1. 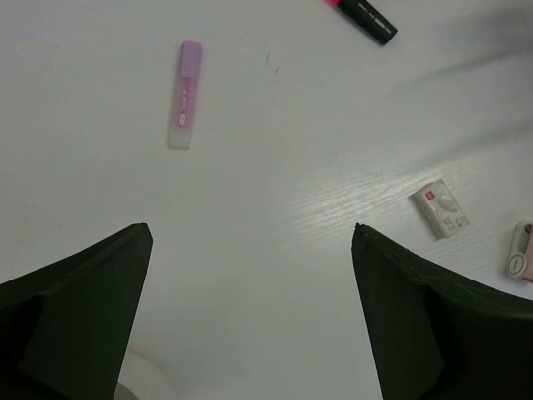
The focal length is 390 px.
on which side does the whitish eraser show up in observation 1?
right

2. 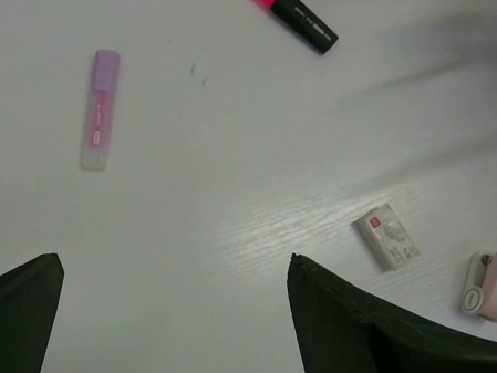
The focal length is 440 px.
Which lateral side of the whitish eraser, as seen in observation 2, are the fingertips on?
left

